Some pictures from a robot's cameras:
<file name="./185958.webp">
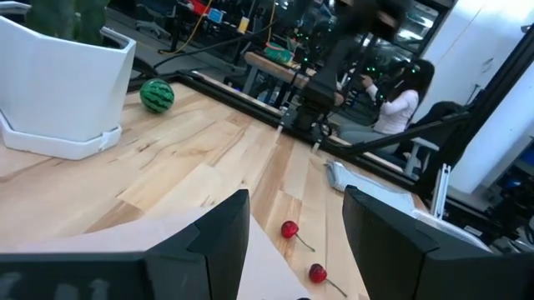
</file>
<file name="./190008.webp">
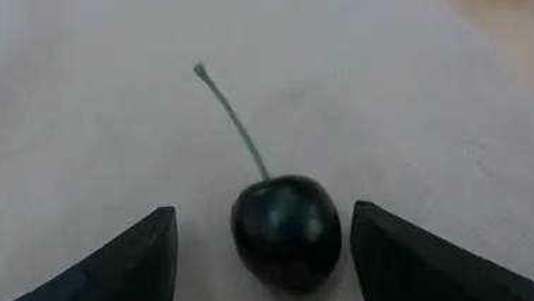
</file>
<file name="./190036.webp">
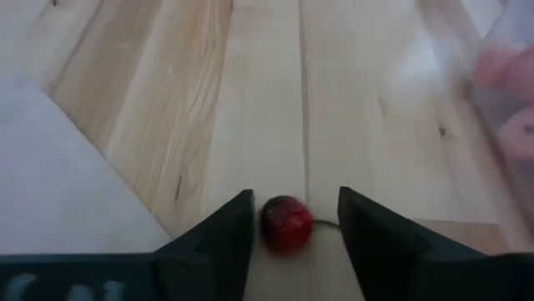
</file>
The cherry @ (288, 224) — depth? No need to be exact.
Its depth is about 93 mm.
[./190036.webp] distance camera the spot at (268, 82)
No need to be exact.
Its depth is about 145 mm.
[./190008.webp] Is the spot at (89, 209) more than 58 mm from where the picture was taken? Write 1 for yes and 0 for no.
1
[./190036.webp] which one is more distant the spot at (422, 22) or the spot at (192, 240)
That would be the spot at (422, 22).
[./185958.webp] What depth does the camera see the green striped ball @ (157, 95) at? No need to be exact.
I'd estimate 498 mm.
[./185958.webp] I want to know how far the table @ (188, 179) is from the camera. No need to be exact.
The table @ (188, 179) sits about 384 mm away.
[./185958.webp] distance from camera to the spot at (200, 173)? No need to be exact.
409 mm.
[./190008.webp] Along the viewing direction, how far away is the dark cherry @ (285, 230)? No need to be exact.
102 mm.
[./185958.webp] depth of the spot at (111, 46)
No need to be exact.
Roughly 342 mm.
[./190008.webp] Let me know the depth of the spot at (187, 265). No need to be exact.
Depth: 110 mm.
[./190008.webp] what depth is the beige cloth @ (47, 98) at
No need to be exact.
129 mm, roughly.
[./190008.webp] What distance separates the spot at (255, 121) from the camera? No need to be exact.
Approximately 128 mm.
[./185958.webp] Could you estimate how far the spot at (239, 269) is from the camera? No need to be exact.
I'd say 87 mm.
